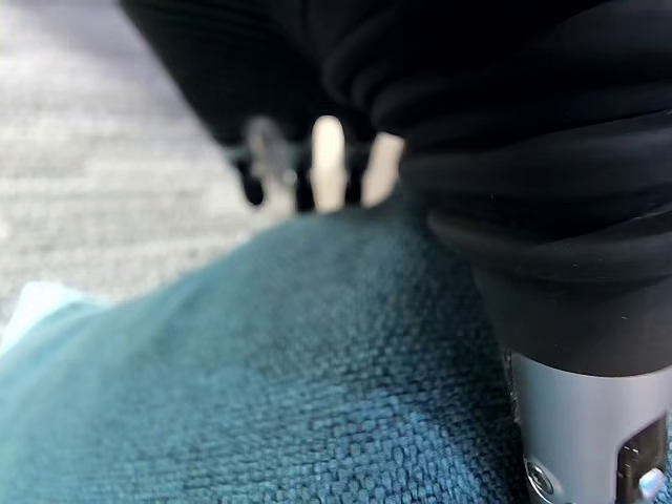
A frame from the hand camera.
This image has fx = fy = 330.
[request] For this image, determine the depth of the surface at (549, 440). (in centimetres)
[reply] 5.9
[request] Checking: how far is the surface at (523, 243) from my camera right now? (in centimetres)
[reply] 5.3
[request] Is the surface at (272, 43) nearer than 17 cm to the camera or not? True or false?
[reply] True
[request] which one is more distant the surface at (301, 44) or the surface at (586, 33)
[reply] surface at (301, 44)
